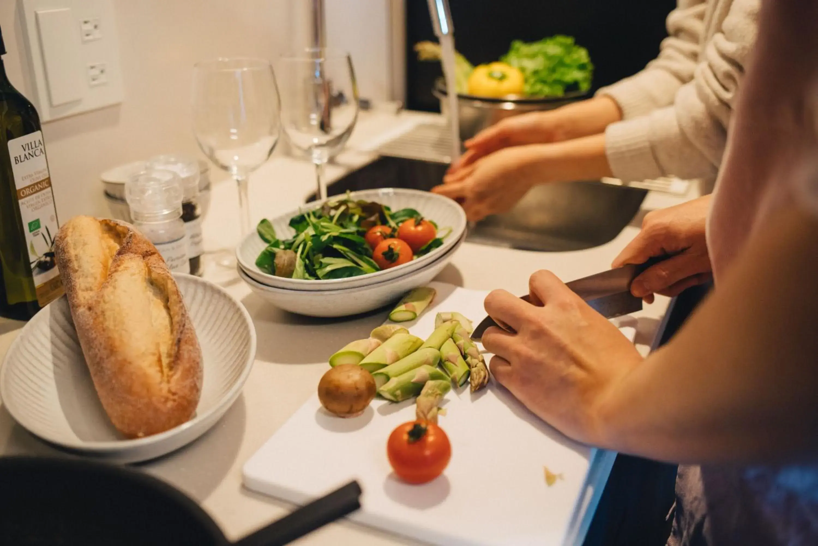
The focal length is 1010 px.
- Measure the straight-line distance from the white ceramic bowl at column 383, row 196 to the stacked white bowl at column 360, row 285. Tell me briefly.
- That's roughly 24.8 centimeters.
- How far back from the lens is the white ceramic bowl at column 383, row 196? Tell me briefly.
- 118.8 centimeters.
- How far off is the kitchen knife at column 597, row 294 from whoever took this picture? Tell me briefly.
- Its depth is about 98.2 centimeters.
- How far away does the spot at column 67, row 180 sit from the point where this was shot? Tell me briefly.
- It's 110.1 centimeters away.
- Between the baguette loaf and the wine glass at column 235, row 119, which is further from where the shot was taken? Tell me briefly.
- The wine glass is farther.
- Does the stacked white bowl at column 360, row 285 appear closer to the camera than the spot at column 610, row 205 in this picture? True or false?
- True.
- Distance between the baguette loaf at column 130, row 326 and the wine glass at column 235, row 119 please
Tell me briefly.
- Close to 32.4 centimeters.
